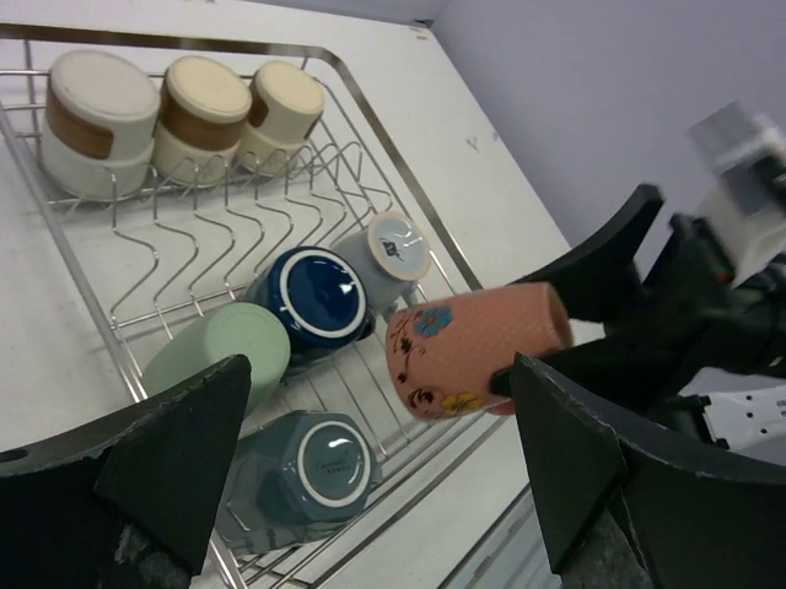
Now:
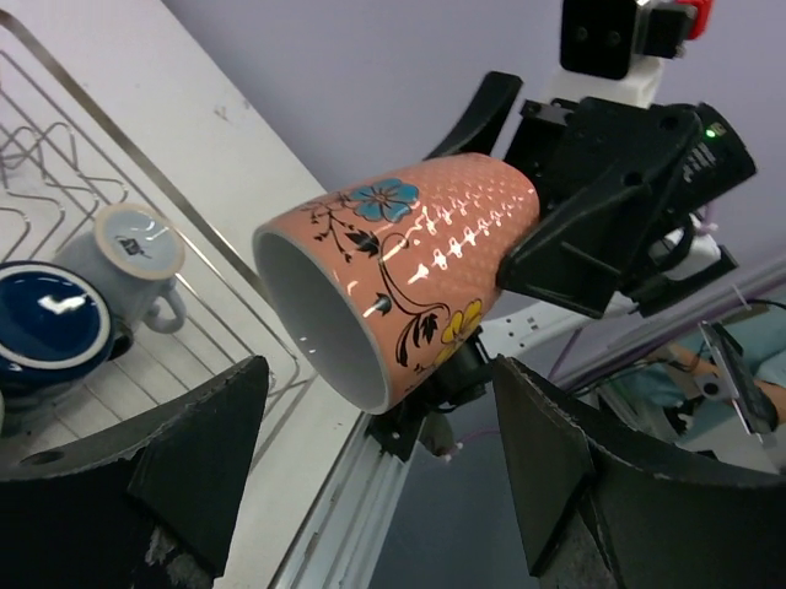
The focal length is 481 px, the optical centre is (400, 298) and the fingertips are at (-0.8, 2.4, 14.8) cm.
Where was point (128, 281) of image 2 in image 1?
[383, 277]
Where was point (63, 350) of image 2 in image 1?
[329, 322]
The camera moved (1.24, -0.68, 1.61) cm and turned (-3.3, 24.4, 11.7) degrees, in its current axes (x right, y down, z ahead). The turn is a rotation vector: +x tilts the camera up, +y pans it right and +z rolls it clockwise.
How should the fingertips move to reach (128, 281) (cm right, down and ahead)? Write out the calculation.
In image 1: (383, 277)
Lens distortion: small, but the shift is too small to rely on once the turn is undone
Depth by eye ≈ 33.2 cm
Right of the camera ≈ -19.0 cm
Down from the camera ≈ -1.2 cm
Offset = (right, down, depth) - fingertips = (-19.0, -1.2, 33.2) - (-0.8, 2.4, 14.8) = (-18.2, -3.6, 18.4) cm
If I closed now, would that point be between the fingertips? no
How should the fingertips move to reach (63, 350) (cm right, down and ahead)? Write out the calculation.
In image 1: (329, 322)
Lens distortion: small, but the shift is too small to rely on once the turn is undone
Depth by eye ≈ 27.7 cm
Right of the camera ≈ -19.7 cm
Down from the camera ≈ 3.0 cm
Offset = (right, down, depth) - fingertips = (-19.7, 3.0, 27.7) - (-0.8, 2.4, 14.8) = (-18.9, 0.6, 12.9) cm
If I closed now, would that point be between the fingertips? no
